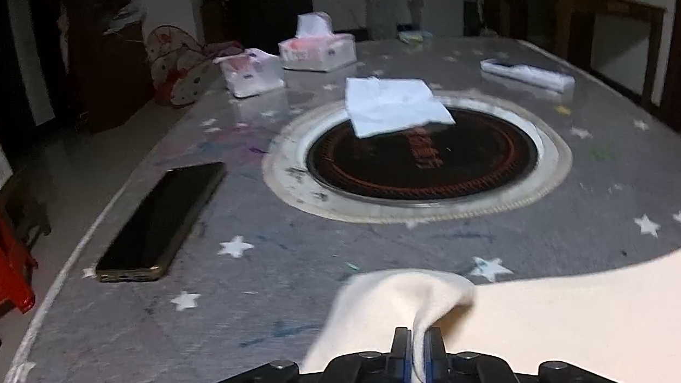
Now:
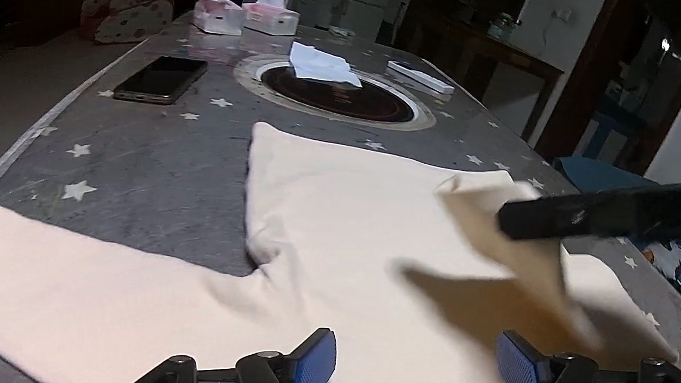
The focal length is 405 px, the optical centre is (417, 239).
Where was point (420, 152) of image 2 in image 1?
[567, 248]
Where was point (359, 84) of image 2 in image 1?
[449, 117]
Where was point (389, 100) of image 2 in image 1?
[497, 133]
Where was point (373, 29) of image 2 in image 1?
[456, 14]
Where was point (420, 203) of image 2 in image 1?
out of view
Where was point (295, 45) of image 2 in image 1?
[351, 84]
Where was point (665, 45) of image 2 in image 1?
out of view
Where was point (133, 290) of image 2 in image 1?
out of view
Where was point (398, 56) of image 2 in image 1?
[491, 49]
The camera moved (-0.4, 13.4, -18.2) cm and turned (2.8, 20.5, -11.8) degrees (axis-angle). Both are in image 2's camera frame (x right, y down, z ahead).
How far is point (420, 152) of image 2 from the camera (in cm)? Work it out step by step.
Same point in image 1: (567, 248)
Lens distortion: too large to triangulate
Estimated depth ≈ 47.1 cm
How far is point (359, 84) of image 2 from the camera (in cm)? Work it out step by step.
Same point in image 1: (449, 117)
Lens distortion: too large to triangulate
Estimated depth ≈ 64.5 cm
